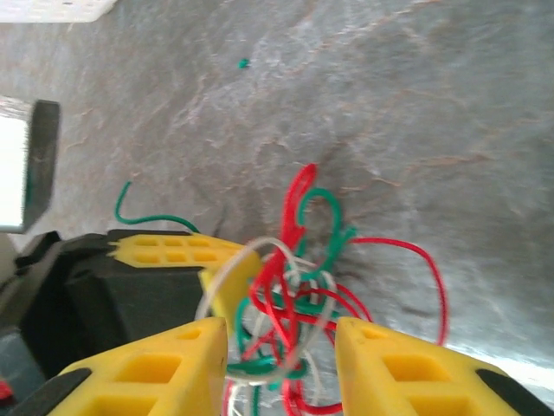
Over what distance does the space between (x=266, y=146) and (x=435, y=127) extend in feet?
0.26

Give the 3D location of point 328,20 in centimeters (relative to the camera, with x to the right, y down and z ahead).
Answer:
(2.0, -7.5, 13.7)

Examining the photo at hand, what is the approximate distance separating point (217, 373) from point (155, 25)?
216 millimetres

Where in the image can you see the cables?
[281, 303]

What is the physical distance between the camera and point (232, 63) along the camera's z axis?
17.5 cm

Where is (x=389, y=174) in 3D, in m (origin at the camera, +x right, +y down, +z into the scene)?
(0.041, -0.012, 0.128)

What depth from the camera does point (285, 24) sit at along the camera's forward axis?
0.496ft

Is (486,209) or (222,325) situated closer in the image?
(222,325)

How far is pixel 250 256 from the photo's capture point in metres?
0.15

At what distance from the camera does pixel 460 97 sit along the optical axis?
109 mm

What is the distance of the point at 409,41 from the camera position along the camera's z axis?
117mm

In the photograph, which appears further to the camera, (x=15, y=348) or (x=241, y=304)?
(x=241, y=304)

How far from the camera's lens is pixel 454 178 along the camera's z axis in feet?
0.37

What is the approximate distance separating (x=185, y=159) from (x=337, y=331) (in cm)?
15.4

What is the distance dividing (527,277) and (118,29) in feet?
0.95

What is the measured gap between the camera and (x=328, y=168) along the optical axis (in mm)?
145

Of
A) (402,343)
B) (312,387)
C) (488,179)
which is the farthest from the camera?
(312,387)

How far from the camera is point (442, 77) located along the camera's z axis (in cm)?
11.2
